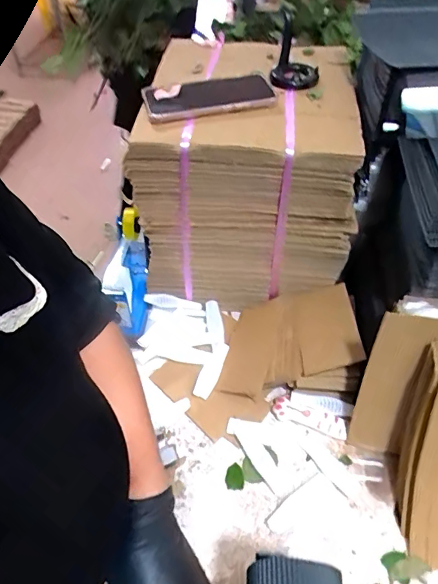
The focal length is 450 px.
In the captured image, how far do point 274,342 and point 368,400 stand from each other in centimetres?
16.1

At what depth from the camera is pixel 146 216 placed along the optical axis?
2.016 ft

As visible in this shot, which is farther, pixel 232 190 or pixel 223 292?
pixel 223 292

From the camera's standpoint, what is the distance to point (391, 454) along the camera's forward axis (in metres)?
0.587

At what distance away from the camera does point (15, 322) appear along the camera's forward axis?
237 mm

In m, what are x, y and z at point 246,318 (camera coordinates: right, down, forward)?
(0.046, 0.043, 0.746)

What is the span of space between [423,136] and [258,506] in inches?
18.99

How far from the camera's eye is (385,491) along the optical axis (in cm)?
56.4

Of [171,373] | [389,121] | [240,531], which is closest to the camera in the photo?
[240,531]

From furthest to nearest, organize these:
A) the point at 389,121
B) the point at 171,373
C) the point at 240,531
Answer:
1. the point at 171,373
2. the point at 389,121
3. the point at 240,531

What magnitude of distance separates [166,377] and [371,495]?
315 millimetres

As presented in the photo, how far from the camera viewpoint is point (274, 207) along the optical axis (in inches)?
23.85

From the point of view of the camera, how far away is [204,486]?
56.4 centimetres

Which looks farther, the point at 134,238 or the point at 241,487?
the point at 134,238

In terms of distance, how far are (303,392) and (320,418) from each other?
0.137ft

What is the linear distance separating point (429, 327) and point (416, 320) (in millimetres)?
16

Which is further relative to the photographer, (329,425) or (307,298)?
(307,298)

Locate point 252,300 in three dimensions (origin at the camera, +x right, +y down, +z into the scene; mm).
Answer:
(55, 14, 734)

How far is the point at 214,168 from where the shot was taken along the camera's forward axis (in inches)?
21.72

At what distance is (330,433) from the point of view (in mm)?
613

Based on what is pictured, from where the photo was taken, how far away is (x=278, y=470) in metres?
0.573

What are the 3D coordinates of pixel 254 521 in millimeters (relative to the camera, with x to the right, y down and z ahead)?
(42, 275, 539)

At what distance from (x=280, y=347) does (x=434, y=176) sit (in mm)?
316
